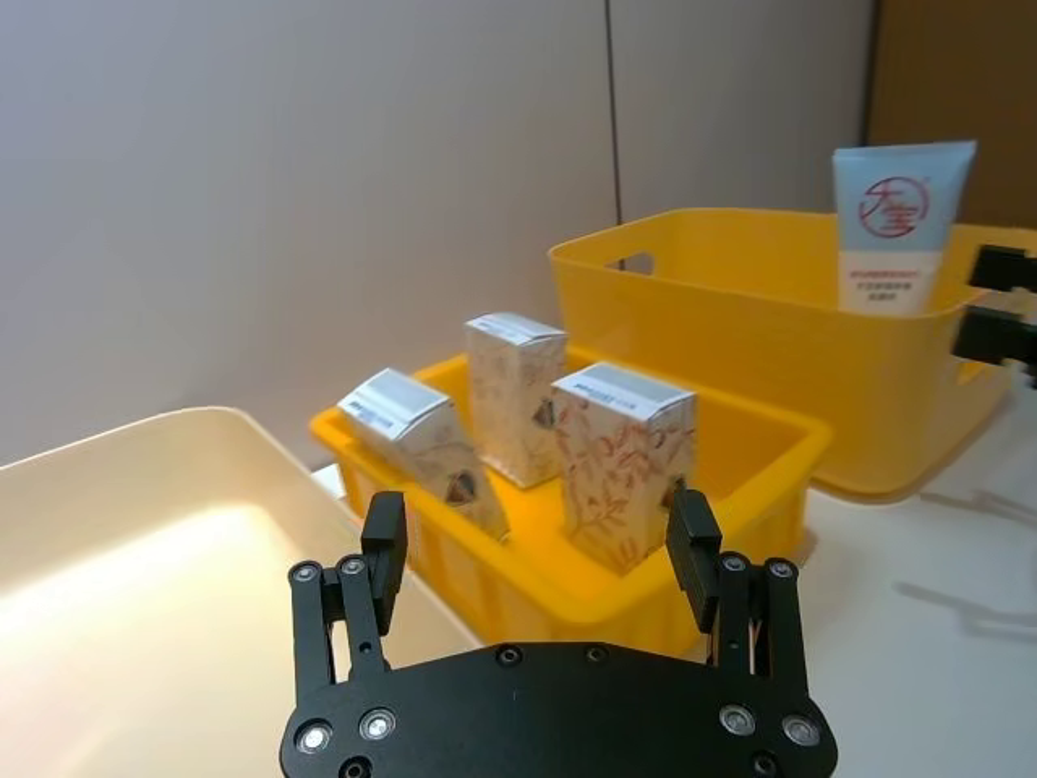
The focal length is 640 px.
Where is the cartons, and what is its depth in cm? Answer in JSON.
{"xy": [619, 456], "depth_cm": 29.6}
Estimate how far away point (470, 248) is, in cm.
51.1
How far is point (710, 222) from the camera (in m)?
0.60
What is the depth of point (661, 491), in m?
0.30
